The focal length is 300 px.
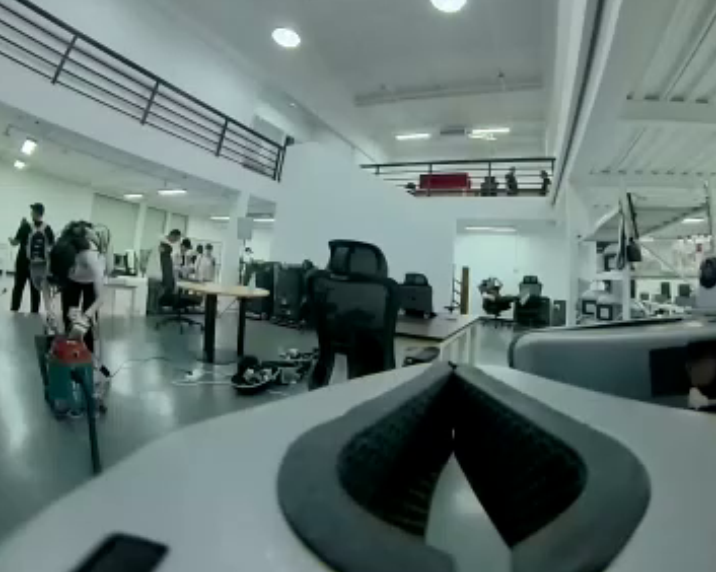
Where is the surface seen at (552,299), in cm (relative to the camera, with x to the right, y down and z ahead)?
(426.5, 46.9, 601.5)

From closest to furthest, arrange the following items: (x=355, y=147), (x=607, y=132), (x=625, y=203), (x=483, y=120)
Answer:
(x=625, y=203), (x=607, y=132), (x=483, y=120), (x=355, y=147)

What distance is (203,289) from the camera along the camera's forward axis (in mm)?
3188

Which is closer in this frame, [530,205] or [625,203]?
[625,203]

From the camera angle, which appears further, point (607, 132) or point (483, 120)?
point (483, 120)

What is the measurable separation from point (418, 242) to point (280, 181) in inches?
139.22

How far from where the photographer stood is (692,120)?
1283mm

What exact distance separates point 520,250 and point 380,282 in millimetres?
6081

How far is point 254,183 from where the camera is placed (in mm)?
6340

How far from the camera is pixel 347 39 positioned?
5.40 metres

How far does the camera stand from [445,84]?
6.41 m

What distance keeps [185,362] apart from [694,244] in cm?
441.8

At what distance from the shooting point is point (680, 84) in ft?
3.77

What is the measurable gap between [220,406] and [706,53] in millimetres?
4382

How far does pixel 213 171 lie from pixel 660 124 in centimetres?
665.5

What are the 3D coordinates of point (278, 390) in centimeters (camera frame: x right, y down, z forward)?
(-70.9, 92.3, 282.3)

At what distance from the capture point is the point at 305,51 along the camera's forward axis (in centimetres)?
601.9

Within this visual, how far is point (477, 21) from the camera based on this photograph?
13.531 feet

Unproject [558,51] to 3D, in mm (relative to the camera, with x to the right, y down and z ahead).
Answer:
(3206, -3890, 3389)

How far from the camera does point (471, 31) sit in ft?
14.59

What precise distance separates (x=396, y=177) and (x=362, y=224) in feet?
7.99

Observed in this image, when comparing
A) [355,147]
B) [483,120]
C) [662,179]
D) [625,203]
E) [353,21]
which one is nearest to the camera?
[625,203]

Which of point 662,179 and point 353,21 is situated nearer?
point 662,179
